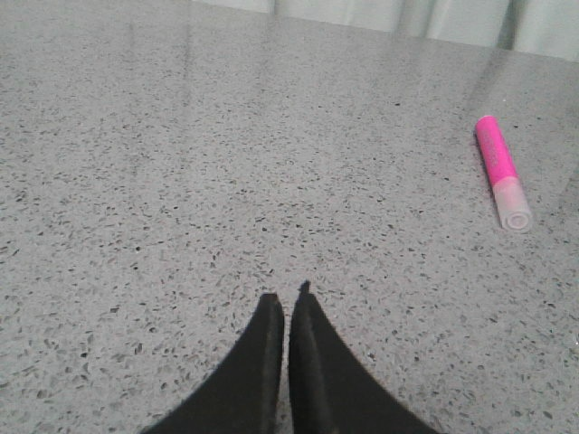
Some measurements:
Could you estimate how far pixel (545, 332) is from the camera? Give it in metres. Round it. Digits only.
Answer: 0.19
What distance separates pixel (420, 153) from the camera? Give it in metres. Round it. Digits only.
Answer: 0.31
Camera-wise, pixel (280, 93) or pixel (319, 384), which is closer?
Answer: pixel (319, 384)
distance camera pixel (175, 376)
Give it in metres. Round it. Digits only.
Answer: 0.15
